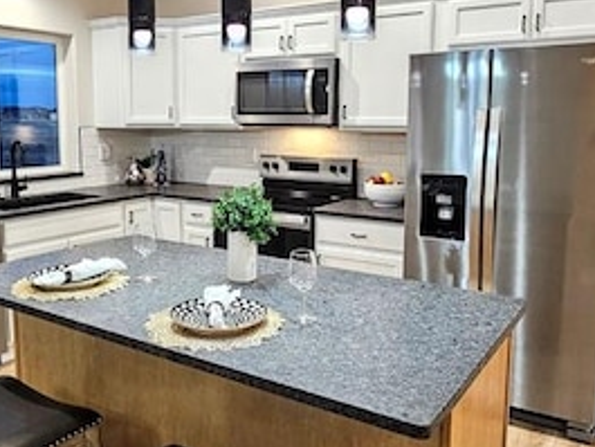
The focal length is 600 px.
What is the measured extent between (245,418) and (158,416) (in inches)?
13.7

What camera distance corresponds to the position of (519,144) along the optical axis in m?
2.88

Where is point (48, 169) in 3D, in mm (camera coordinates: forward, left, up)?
(4508, 1935, 432)

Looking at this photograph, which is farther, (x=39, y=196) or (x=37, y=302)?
(x=39, y=196)

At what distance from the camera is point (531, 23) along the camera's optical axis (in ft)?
10.4

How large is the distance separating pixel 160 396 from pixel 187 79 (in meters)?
3.03

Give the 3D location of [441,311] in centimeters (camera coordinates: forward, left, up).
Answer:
(181, -42, -25)

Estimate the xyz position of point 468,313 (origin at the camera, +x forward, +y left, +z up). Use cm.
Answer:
(180, -49, -25)

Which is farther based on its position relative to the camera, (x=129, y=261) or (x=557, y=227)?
(x=557, y=227)

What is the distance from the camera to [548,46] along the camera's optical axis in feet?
8.98

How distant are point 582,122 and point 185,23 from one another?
2.86 m

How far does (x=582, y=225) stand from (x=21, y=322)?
2.44 metres

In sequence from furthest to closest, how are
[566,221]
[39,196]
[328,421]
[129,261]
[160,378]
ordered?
[39,196], [566,221], [129,261], [160,378], [328,421]

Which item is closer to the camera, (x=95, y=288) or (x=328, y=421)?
(x=328, y=421)

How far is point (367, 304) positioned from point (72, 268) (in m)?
0.98

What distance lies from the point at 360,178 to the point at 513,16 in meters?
1.46

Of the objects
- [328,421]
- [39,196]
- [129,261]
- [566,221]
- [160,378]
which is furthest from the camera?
[39,196]

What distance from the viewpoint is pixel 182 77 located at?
14.5 ft

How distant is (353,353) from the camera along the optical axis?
1.50m

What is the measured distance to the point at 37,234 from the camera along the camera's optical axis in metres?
3.73

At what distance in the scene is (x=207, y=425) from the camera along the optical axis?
1793mm

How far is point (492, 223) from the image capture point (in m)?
3.02

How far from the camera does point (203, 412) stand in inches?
70.6
